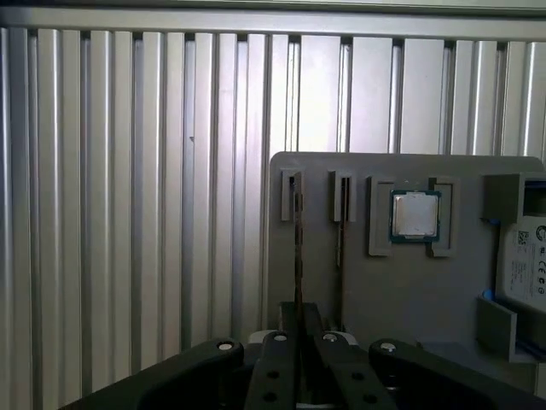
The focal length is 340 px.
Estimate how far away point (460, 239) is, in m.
0.25
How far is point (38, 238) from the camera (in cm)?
26.0
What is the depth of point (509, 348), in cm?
22.0
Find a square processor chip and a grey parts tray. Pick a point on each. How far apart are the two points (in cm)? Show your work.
Square processor chip: pixel (414, 208), depth ≈ 23.9 cm
Grey parts tray: pixel (408, 292), depth ≈ 25.5 cm
Offset in the image plane ≈ 6.3 cm
Depth offset = 25.5 − 23.9 = 1.6 cm
Total distance = √(offset in the image plane² + depth offset²) = √(6.3² + 1.6²) = 6.5 cm
